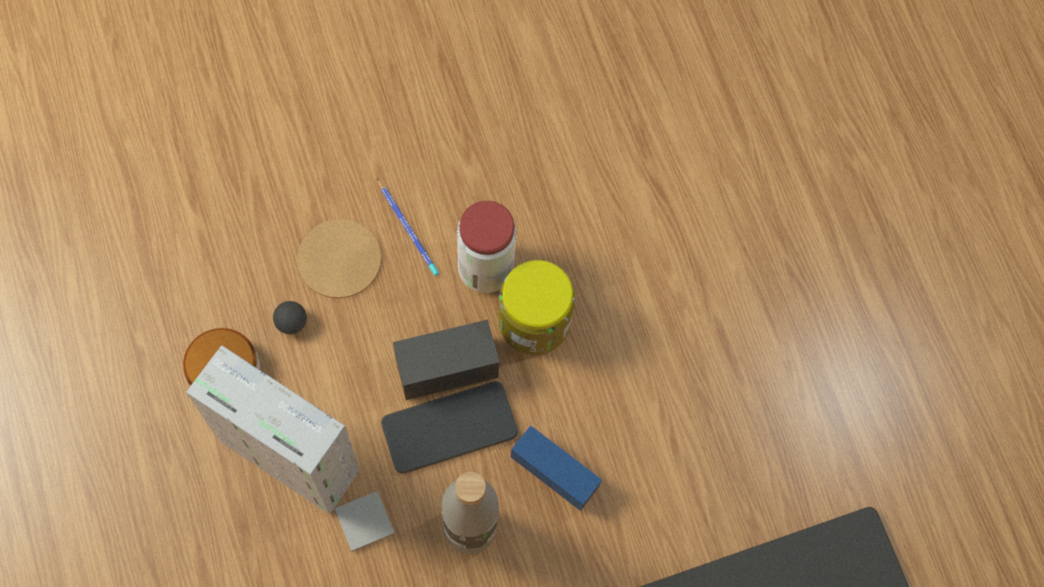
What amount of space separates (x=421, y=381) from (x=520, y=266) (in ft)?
0.566

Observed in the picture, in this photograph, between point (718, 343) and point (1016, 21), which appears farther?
point (1016, 21)

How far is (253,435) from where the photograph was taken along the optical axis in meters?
1.519

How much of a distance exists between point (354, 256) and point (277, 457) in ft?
1.126

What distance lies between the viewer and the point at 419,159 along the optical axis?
6.098ft

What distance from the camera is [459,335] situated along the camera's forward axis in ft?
5.635

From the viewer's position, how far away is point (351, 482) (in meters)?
1.721

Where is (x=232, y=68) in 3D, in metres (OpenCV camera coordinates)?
(-0.365, -0.283, 1.891)

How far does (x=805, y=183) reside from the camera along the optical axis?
6.119 ft

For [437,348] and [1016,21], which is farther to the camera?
[1016,21]

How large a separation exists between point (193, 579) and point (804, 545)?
2.263 feet

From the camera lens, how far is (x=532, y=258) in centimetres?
182.0

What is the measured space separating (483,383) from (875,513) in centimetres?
47.5

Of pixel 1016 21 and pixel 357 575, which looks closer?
pixel 357 575

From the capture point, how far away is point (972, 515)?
1734mm

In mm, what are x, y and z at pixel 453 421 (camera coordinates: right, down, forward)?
(-80, 149, 1742)

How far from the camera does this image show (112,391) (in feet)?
5.739
